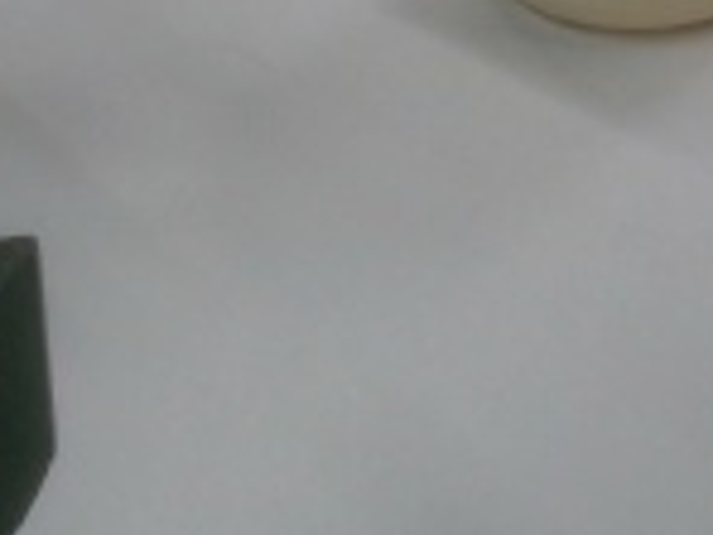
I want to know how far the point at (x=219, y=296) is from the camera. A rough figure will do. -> about 26 cm
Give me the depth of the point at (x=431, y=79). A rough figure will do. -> about 32 cm
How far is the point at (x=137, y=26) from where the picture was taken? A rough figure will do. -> about 36 cm
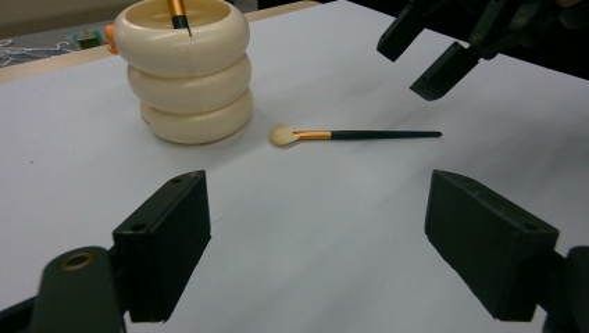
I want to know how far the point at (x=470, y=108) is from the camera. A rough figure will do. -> about 34 cm
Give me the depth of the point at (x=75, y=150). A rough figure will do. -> about 26 cm
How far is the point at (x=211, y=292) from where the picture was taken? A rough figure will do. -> about 18 cm
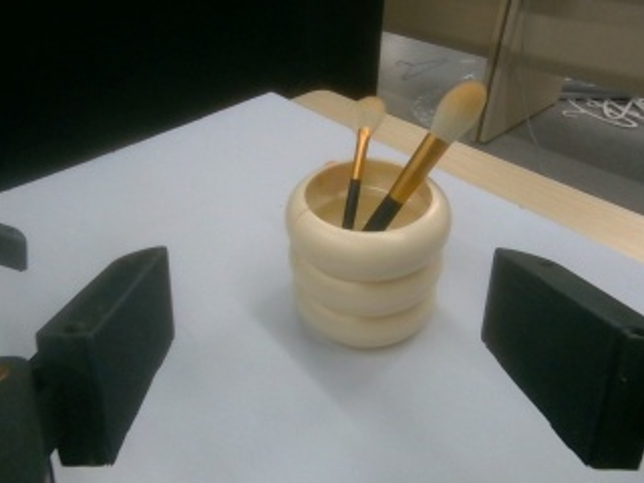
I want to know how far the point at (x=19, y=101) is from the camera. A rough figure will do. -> about 79 cm
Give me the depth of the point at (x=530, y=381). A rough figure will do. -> about 9 cm
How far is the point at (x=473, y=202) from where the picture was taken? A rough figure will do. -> about 43 cm
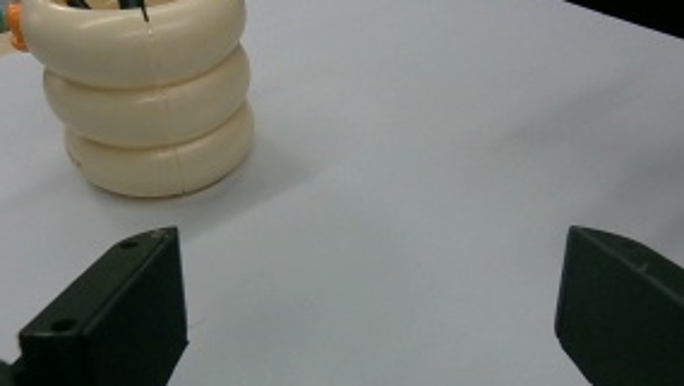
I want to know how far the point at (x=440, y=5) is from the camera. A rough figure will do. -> about 50 cm
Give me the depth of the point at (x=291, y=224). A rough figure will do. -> about 27 cm
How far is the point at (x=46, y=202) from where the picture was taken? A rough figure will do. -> about 27 cm
